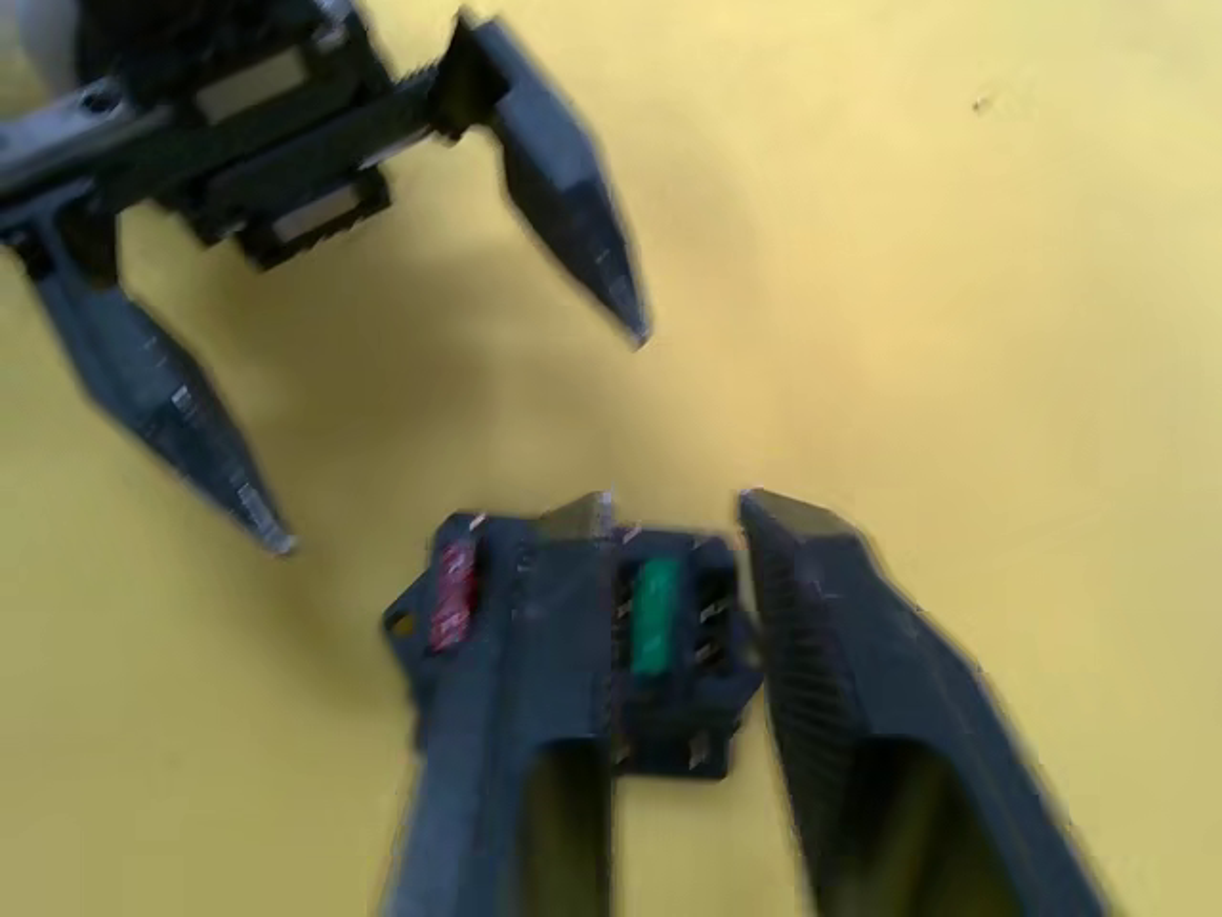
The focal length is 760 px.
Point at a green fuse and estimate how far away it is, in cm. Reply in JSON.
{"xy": [655, 597], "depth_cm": 13.7}
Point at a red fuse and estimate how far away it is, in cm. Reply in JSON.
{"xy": [455, 574], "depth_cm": 14.0}
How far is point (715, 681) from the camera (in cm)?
13.3
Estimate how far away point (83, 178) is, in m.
0.129
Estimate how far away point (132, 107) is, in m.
0.129
